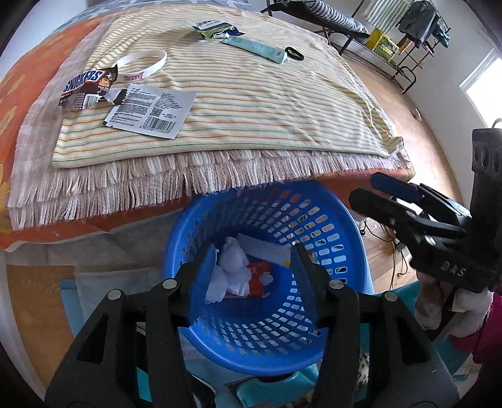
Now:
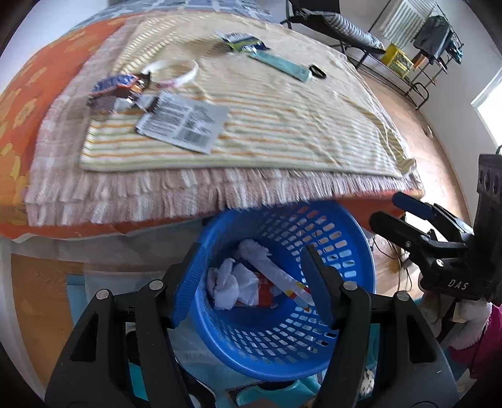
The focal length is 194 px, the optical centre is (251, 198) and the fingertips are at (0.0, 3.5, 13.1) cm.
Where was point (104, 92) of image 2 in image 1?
[74, 90]
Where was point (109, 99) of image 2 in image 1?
[79, 97]
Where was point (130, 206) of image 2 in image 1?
[99, 199]
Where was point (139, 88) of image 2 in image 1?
[107, 82]
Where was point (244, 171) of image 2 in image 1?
[212, 154]
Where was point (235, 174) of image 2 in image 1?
[202, 157]
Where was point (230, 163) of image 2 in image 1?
[196, 147]
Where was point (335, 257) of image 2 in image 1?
[323, 241]
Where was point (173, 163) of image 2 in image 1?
[138, 152]
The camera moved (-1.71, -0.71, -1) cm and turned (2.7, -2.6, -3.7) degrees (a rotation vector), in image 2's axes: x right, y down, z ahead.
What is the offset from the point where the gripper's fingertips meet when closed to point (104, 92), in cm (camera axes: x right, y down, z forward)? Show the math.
Same point in image 1: (74, 90)
Lens distortion: too large to triangulate
Estimated depth ≈ 12.7 cm
Right of the camera ≈ -14.4 cm
Down from the camera ≈ -10.4 cm
From the fingertips = (right, down, depth) - fingertips = (-14.4, -10.4, 12.7) - (0.0, 3.5, 13.1) = (-14.4, -13.9, -0.4) cm
Would the fingertips close on that exact spot? no
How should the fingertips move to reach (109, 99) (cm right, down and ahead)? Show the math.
Same point in image 1: (79, 97)
Lens distortion: too large to triangulate
Estimated depth ≈ 12.9 cm
Right of the camera ≈ -13.4 cm
Down from the camera ≈ -9.3 cm
From the fingertips = (right, down, depth) - fingertips = (-13.4, -9.3, 12.9) - (0.0, 3.5, 13.1) = (-13.4, -12.8, -0.2) cm
Would the fingertips close on that exact spot? no
